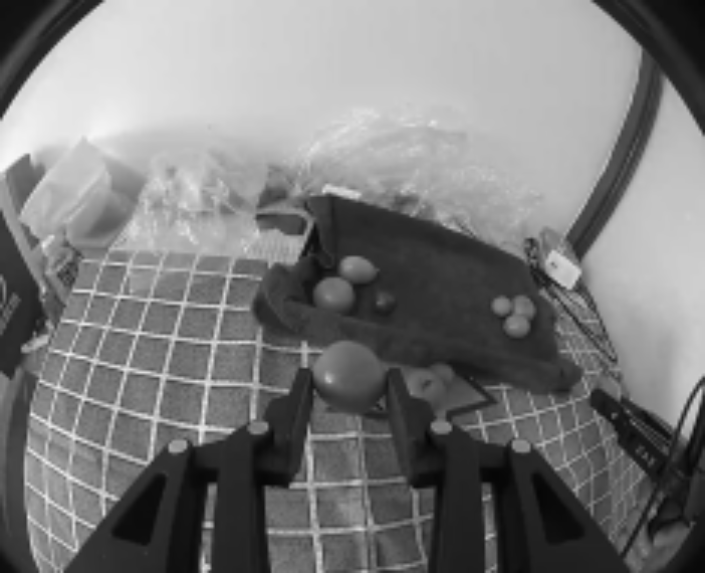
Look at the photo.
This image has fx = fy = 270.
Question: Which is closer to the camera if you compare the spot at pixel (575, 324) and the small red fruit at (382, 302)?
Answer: The small red fruit at (382, 302)

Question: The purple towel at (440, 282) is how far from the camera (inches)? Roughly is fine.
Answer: 13 inches

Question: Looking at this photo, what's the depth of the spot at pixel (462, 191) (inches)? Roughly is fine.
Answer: 16 inches

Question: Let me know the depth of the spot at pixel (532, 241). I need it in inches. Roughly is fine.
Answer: 20 inches

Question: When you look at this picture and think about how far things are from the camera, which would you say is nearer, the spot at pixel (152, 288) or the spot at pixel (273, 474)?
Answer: The spot at pixel (273, 474)

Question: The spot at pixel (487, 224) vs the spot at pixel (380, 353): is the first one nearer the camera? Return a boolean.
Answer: False

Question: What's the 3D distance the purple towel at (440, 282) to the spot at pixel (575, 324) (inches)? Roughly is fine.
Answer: 12 inches

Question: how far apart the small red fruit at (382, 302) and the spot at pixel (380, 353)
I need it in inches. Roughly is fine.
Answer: 2 inches

